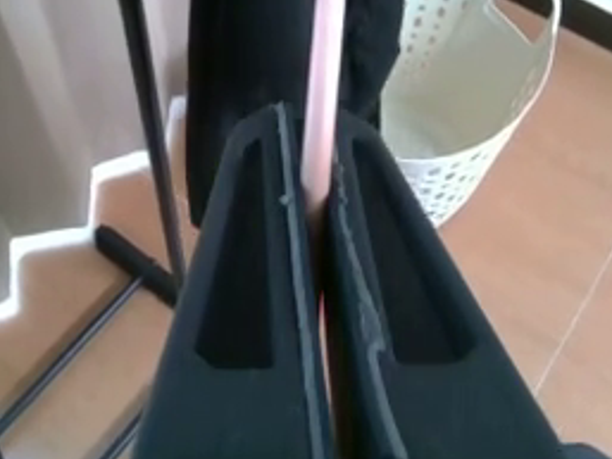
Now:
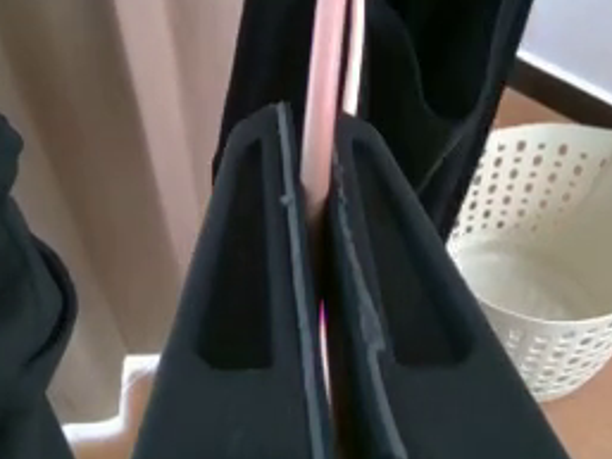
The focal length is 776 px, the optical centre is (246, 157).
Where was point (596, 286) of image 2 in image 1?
[460, 123]
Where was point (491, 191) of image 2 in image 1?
hidden
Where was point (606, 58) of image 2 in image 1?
out of view
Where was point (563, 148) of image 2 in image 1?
out of view
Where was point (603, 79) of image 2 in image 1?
out of view
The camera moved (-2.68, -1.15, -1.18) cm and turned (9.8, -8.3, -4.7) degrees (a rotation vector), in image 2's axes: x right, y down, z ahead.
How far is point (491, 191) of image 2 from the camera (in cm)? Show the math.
In image 1: hidden, so can't triangulate
Depth by eye ≈ 134.0 cm
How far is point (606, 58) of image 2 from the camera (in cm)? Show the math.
In image 1: out of view, so can't triangulate
Depth by eye ≈ 150.4 cm
